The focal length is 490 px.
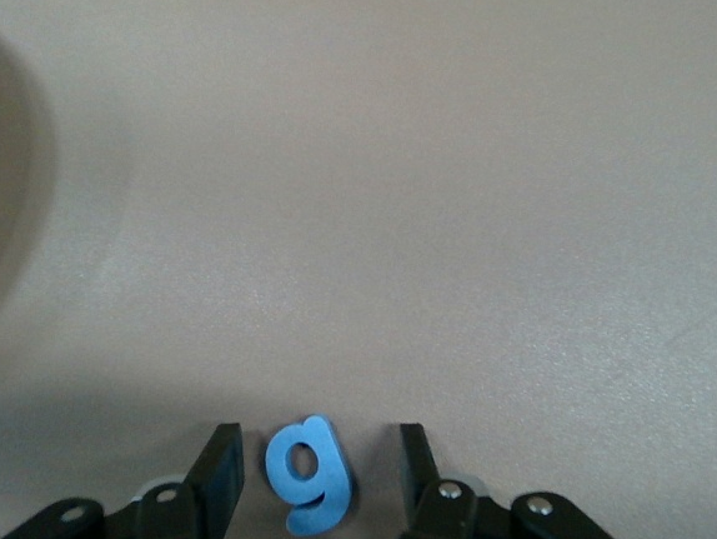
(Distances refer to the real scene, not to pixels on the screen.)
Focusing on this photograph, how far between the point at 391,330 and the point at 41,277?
0.449 feet

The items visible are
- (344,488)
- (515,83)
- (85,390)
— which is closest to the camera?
(344,488)

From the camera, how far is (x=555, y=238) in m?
0.174

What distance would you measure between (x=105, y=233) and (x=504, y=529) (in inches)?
6.71

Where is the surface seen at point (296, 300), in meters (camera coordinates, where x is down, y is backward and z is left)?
(0.011, -0.175, 0.022)

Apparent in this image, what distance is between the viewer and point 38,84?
209mm

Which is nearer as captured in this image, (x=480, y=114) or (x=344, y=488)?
(x=344, y=488)

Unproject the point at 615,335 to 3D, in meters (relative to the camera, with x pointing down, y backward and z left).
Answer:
(0.022, -0.164, -0.087)

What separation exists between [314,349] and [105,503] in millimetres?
87

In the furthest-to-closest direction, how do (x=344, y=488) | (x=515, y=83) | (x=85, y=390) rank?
(x=515, y=83), (x=85, y=390), (x=344, y=488)

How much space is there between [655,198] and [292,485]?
0.526 feet

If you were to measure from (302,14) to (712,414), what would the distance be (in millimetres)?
216

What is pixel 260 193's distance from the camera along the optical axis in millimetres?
187

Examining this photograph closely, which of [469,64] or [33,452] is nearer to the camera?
[33,452]

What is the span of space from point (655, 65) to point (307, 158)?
0.463ft

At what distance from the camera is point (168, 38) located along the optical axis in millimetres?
210

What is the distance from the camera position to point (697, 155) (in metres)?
0.178

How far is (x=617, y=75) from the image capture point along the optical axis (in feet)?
0.622

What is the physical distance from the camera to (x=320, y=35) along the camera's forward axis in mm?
205

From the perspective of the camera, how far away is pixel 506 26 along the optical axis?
199 millimetres

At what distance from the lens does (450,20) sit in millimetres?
202

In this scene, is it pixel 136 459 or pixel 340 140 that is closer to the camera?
pixel 136 459

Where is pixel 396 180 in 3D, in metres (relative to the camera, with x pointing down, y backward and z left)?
(-0.034, -0.185, -0.014)
